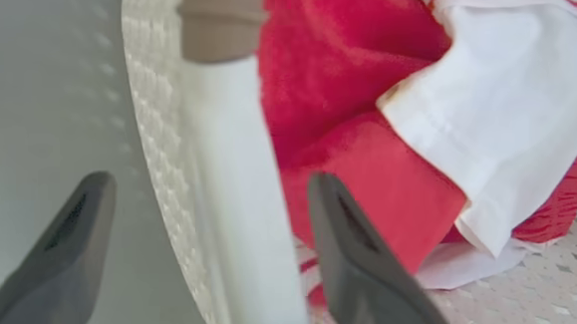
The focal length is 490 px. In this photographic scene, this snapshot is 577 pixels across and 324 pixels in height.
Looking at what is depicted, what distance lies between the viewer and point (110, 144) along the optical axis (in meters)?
0.188

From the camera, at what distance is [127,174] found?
0.197m

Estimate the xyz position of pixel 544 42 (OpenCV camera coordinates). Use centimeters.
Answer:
(8.2, -3.9, 17.3)

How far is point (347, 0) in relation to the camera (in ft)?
0.508

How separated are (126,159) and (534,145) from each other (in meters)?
0.151

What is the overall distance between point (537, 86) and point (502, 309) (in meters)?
0.100

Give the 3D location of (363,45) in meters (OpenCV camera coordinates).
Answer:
(0.023, -0.037, 0.161)

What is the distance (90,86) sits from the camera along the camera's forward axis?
0.576 ft

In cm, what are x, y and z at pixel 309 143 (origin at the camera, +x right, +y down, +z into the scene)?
(0.6, -0.6, 16.1)

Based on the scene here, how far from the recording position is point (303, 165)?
0.510 ft

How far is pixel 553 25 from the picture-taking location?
17.3 centimetres

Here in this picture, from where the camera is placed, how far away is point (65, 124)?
17.4 cm

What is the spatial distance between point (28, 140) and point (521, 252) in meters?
0.219

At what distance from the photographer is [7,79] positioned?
0.158 m

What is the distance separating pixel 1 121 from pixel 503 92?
172 mm

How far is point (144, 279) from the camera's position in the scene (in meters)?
0.216

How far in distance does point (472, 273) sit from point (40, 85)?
196 mm
